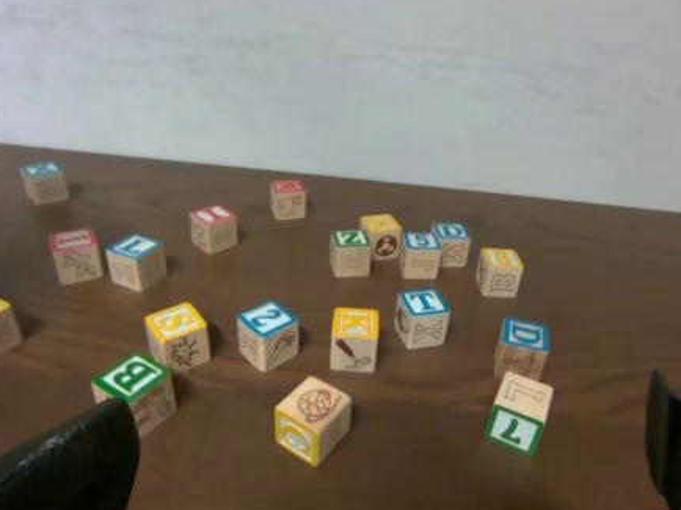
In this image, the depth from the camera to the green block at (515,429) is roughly 29.2 cm.
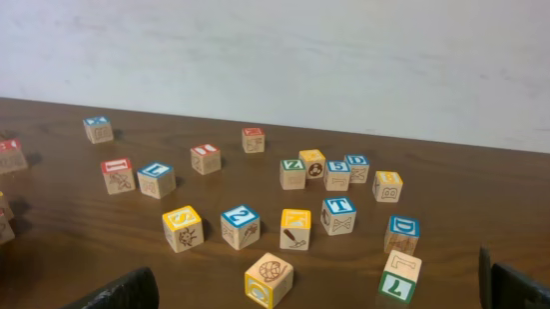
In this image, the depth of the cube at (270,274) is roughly 27.1 cm.
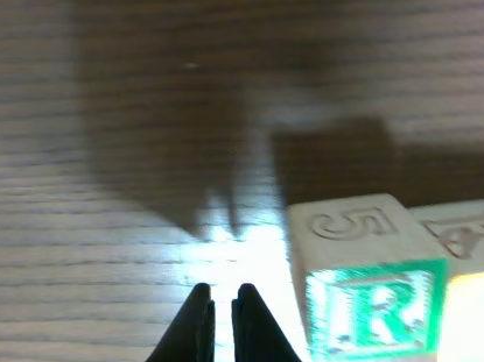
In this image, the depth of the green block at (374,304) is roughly 8.3 cm.
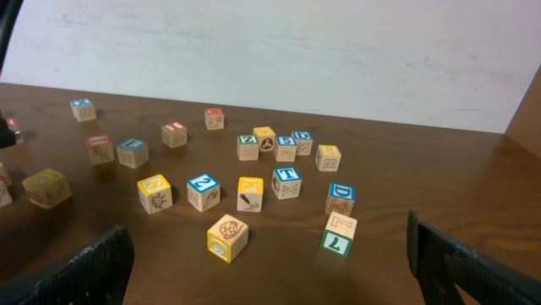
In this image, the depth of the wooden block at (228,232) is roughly 27.0 cm.
